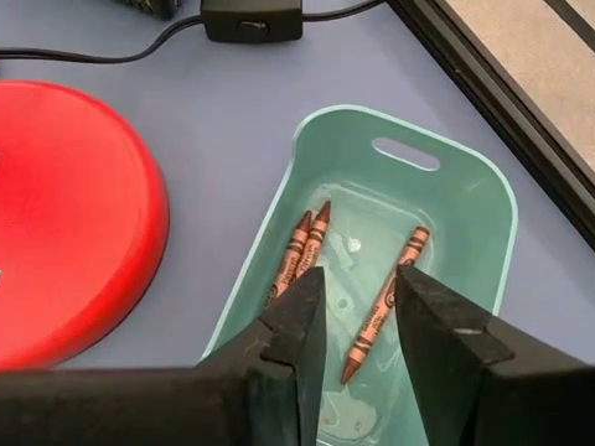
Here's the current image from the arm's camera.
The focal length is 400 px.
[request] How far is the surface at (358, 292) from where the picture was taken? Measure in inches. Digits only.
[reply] 8.4
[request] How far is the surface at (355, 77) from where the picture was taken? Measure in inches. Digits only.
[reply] 10.1
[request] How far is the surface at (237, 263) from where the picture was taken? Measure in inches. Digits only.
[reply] 8.6
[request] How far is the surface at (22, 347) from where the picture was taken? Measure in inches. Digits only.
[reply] 7.0
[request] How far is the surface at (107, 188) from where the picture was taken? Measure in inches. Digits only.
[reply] 7.9
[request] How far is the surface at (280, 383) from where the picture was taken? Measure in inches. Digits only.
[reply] 2.1
